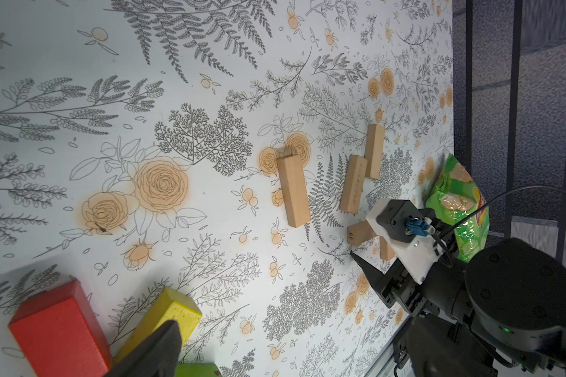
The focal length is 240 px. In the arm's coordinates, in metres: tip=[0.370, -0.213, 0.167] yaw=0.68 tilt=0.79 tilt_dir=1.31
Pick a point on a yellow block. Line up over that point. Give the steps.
Yellow block: pixel (174, 306)
Where the gripper would land: (187, 252)
Gap right in the picture ≈ -0.017 m
Gap up in the picture ≈ -0.030 m
Picture right, in the arm's axes = (cos(yaw), sin(yaw)) = (cos(0.68), sin(0.68)) = (0.778, 0.629)
Picture up, in the arm's axes = (-sin(yaw), cos(yaw)) = (-0.629, 0.778)
Move = gap right · picture right + gap up · picture up = -0.017 · (0.778, 0.629) + (-0.030) · (-0.629, 0.778) = (0.006, -0.034) m
Goal = tip + move = (0.370, -0.213) + (0.006, -0.034) = (0.376, -0.247) m
Length of the move = √(0.006² + (-0.034)²) = 0.035 m
Lined up before the move (within 0.02 m)? 0.035 ≥ 0.02, so no
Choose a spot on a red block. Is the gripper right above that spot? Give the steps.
Red block: pixel (54, 326)
Where the gripper would land: (187, 252)
Gap right in the picture ≈ -0.082 m
Gap up in the picture ≈ -0.022 m
Picture right, in the arm's axes = (cos(yaw), sin(yaw)) = (cos(0.68), sin(0.68)) = (0.778, 0.629)
Picture up, in the arm's axes = (-sin(yaw), cos(yaw)) = (-0.629, 0.778)
Move = gap right · picture right + gap up · picture up = -0.082 · (0.778, 0.629) + (-0.022) · (-0.629, 0.778) = (-0.050, -0.069) m
Goal = tip + move = (0.370, -0.213) + (-0.050, -0.069) = (0.320, -0.282) m
Length of the move = √((-0.050)² + (-0.069)²) = 0.085 m
Lined up (within 0.02 m)? 0.085 ≥ 0.02, so no
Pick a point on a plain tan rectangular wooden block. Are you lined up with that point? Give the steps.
Plain tan rectangular wooden block: pixel (291, 170)
Where the gripper would land: (187, 252)
Gap right in the picture ≈ 0.103 m
Gap up in the picture ≈ 0.071 m
Picture right, in the arm's axes = (cos(yaw), sin(yaw)) = (cos(0.68), sin(0.68)) = (0.778, 0.629)
Picture up, in the arm's axes = (-sin(yaw), cos(yaw)) = (-0.629, 0.778)
Move = gap right · picture right + gap up · picture up = 0.103 · (0.778, 0.629) + 0.071 · (-0.629, 0.778) = (0.035, 0.120) m
Goal = tip + move = (0.370, -0.213) + (0.035, 0.120) = (0.405, -0.093) m
Length of the move = √(0.035² + 0.120²) = 0.125 m
Lined up (within 0.02 m)? 0.125 ≥ 0.02, so no
